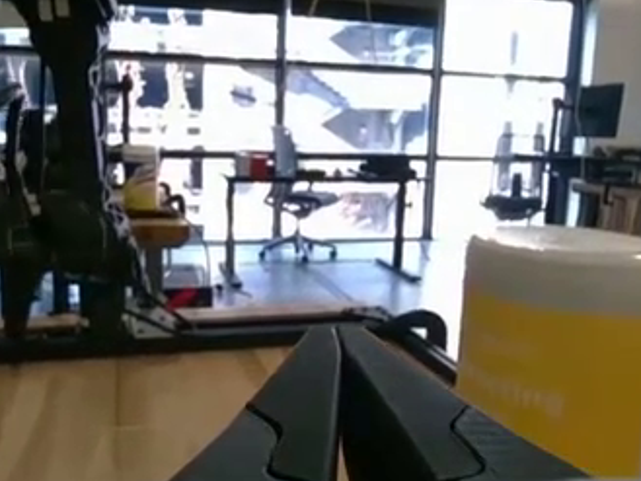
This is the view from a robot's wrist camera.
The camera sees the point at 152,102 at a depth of 4.38 m.
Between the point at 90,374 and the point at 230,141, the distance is 4.00 m.
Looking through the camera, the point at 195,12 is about 4.35 m away.
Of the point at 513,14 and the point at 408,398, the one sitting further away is the point at 513,14.
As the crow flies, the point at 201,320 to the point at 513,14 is 4.71 m.
